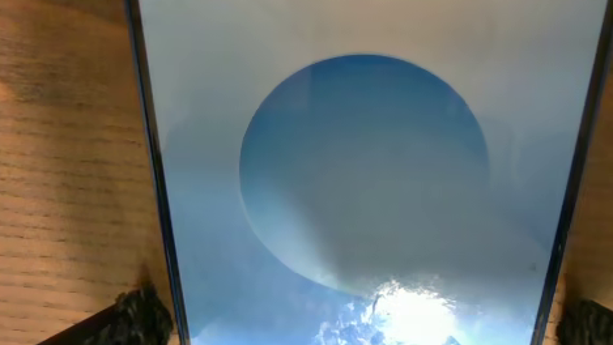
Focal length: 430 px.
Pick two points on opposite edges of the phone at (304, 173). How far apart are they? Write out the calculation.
True size ~ 7.6 cm
Opposite edges: (154, 173), (579, 173)
Size in the image = 579 - 154 = 425 px
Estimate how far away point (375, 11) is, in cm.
6.5
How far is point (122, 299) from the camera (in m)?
0.088
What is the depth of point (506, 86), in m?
0.069
